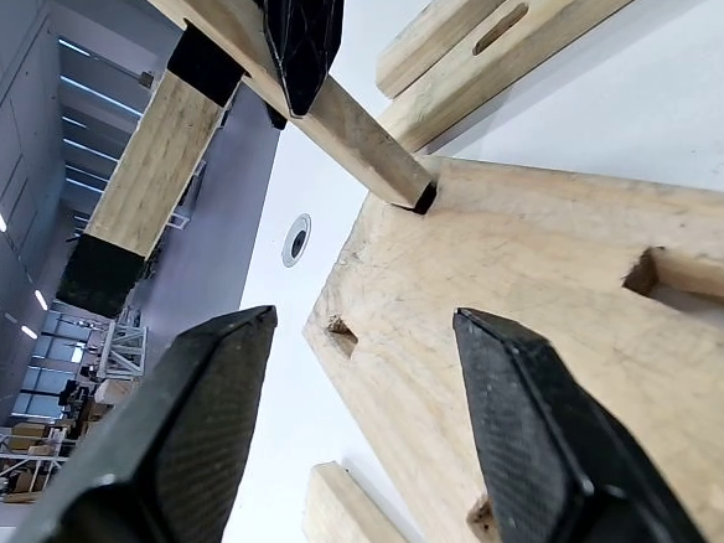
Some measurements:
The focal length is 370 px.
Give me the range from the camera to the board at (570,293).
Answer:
11.6 centimeters
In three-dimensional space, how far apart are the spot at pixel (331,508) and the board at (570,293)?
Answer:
15.0 centimeters
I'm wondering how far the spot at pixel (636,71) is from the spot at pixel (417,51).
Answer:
15.6 centimeters
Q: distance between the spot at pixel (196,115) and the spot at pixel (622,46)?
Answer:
18.1 centimeters
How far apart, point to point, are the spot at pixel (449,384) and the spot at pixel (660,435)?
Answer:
6.7 centimeters
